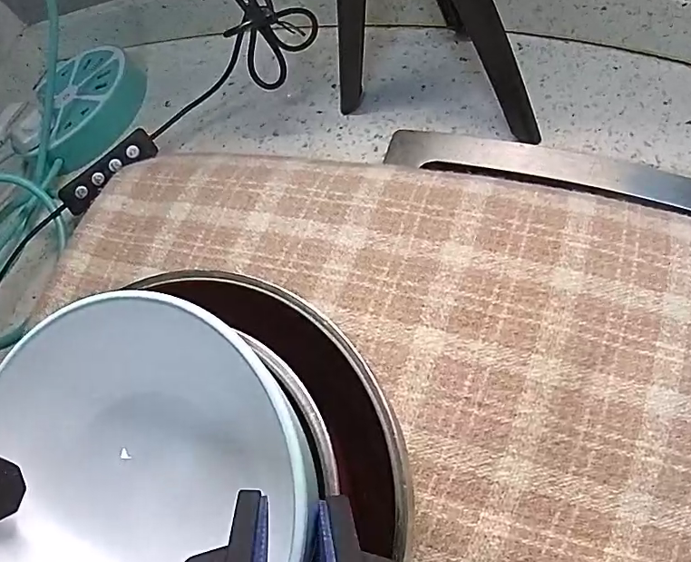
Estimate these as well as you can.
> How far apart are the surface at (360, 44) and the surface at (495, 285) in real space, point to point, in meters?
Somewhere around 0.149 meters.
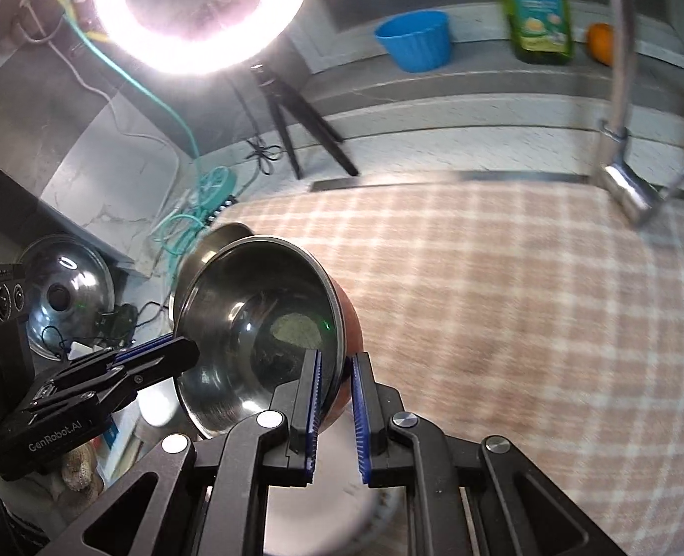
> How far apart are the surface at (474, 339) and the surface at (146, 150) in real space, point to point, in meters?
Somewhere around 0.725 meters.
